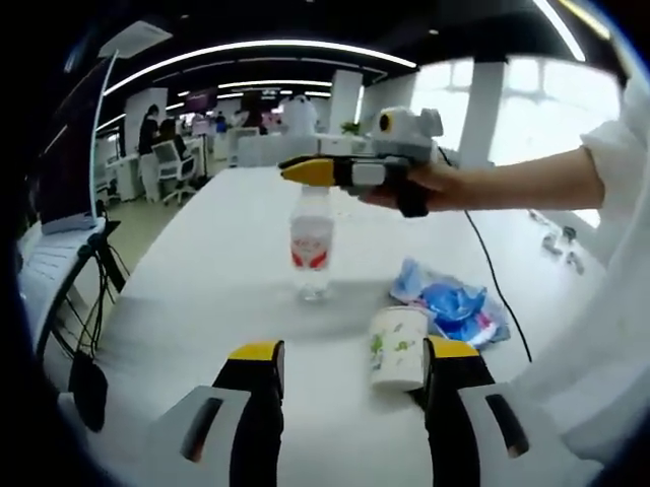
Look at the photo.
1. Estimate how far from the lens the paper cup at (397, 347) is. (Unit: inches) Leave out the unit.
7.5
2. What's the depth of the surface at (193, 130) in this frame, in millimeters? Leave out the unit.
2332
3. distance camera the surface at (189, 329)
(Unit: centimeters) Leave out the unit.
22.1
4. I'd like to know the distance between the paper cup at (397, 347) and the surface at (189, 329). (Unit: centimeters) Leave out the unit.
26.4
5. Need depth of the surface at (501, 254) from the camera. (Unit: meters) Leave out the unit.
0.518
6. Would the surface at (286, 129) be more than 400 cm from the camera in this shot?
No.
